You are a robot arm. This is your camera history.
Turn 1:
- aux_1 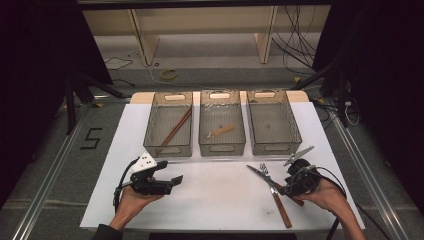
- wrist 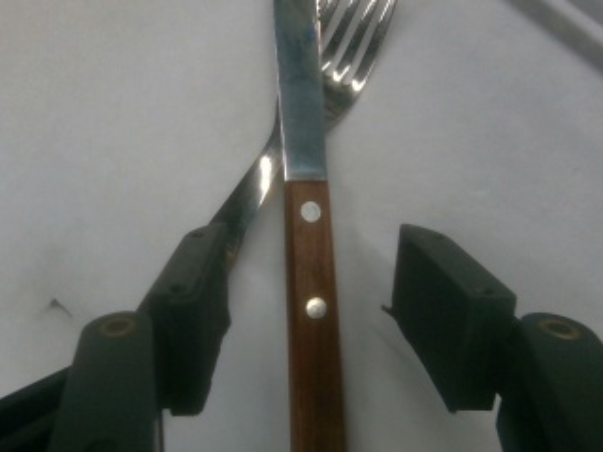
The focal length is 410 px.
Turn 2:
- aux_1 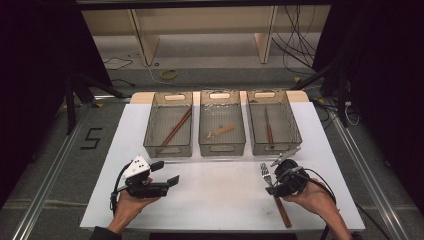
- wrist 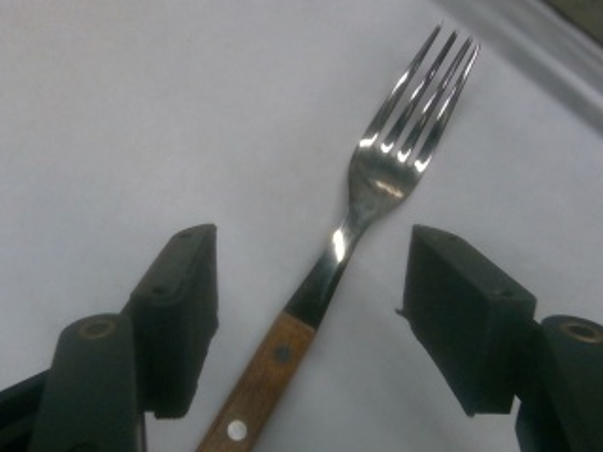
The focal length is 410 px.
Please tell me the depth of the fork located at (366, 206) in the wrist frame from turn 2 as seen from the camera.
143 millimetres

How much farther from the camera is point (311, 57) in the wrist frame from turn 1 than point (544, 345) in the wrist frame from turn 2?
65 millimetres

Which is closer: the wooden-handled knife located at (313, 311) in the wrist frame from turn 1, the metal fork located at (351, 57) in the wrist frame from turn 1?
the wooden-handled knife

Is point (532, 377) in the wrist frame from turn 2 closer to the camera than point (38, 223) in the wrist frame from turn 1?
yes

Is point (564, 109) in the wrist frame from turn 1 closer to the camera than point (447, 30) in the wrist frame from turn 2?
yes

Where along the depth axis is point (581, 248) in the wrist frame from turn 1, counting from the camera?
126 millimetres

